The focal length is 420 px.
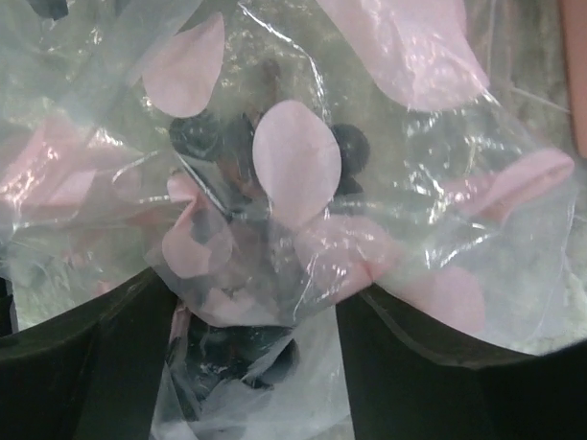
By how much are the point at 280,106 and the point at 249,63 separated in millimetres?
14

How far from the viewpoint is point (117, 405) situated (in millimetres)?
89

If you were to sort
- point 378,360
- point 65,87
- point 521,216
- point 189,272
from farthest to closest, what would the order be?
point 521,216 > point 65,87 > point 189,272 > point 378,360

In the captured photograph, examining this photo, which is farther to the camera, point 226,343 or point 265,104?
point 226,343

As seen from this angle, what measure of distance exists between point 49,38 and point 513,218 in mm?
189

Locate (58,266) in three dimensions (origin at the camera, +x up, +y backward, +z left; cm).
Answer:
(-1.9, -16.4, 9.6)

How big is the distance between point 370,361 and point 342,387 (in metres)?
0.103

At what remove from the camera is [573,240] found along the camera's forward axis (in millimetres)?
176

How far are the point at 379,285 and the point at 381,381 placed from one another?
0.104 ft

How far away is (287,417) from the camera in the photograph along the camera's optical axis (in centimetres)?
18.9

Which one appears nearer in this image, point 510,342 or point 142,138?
point 142,138

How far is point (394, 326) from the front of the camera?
87mm

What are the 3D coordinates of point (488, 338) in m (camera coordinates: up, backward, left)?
(-0.051, -0.185, -0.084)

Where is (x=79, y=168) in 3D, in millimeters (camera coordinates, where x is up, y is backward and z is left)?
(14, -107, 57)

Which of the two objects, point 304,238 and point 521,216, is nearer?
point 304,238

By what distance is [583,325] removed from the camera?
186 millimetres

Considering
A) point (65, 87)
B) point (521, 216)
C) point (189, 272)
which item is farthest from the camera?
point (521, 216)

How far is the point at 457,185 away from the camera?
0.357 ft

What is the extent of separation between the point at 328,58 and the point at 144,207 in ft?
0.197

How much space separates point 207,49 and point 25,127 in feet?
0.298

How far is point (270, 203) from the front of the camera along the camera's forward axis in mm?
102

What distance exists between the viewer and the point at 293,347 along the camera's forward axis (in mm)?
176

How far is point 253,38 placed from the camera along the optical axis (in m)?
0.101
